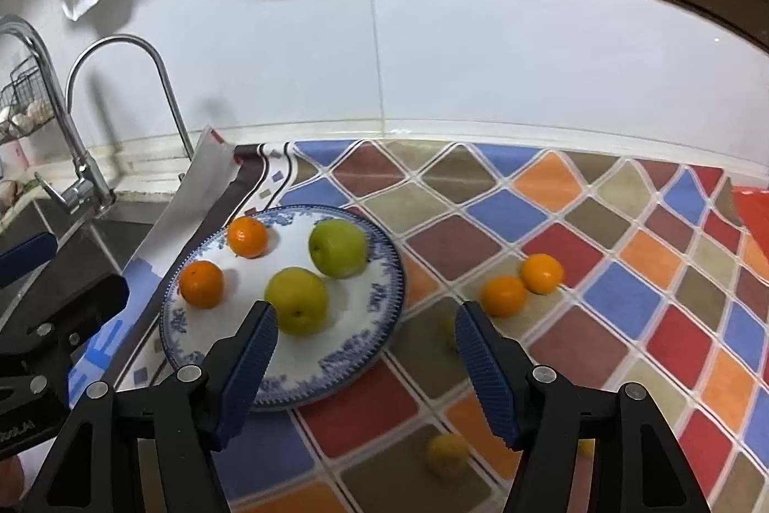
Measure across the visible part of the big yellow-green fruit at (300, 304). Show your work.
Actual size ≈ 5.1 cm
Endpoints: (283, 269), (314, 332)
Size in pixels = sqrt((314 - 283)^2 + (332 - 269)^2) = 70 px
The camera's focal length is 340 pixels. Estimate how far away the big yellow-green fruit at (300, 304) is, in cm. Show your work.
Distance from the camera = focal length * actual size / size in pixels = 340 * 5.1 / 70 = 24.8 cm
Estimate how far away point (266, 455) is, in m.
0.172
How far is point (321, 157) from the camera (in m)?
0.412
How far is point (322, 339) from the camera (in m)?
0.239
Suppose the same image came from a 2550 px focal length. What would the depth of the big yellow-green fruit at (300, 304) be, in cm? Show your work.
Distance from the camera = focal length * actual size / size in pixels = 2550 * 5.1 / 70 = 185.8 cm
